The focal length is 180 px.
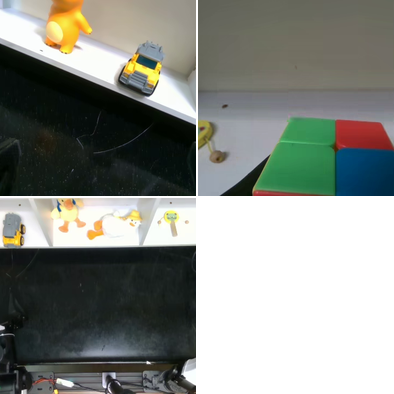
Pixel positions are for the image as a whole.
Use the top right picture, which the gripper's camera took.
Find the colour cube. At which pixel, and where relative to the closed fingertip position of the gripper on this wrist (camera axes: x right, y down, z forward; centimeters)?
(334,147), offset (0.2, -1.0, -2.0)

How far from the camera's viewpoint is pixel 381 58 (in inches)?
8.45

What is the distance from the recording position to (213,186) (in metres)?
0.168

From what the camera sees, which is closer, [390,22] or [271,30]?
[390,22]

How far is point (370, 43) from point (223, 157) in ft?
0.685

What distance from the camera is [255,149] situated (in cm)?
19.5

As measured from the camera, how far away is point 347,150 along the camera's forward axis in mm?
71

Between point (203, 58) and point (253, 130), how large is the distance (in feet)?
0.456

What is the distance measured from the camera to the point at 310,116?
222mm

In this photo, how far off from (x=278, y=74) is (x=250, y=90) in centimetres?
5.7

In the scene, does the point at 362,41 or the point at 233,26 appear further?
the point at 233,26

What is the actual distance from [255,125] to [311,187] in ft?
0.579

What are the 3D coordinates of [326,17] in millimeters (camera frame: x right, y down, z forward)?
(36, -94, 205)

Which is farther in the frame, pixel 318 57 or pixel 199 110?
pixel 199 110

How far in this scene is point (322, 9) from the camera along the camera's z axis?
20.1cm

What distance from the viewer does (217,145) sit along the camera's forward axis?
8.34 inches

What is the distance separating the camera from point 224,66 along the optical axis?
0.279 meters

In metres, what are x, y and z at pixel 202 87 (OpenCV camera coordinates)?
(-0.150, -0.016, 0.314)
